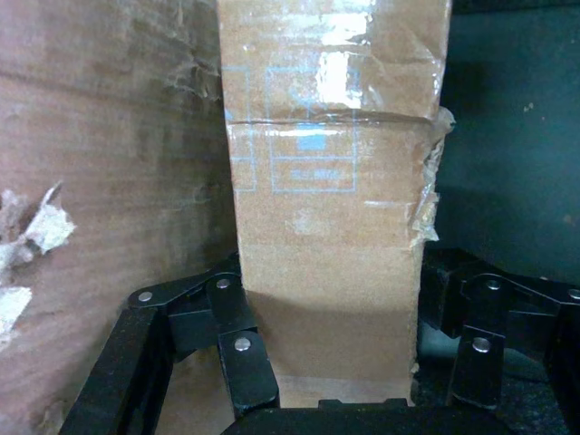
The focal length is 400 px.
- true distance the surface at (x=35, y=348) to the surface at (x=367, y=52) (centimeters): 10.6
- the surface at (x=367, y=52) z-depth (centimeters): 9.4
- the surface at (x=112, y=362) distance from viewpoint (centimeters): 9.2
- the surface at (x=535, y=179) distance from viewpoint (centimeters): 21.2
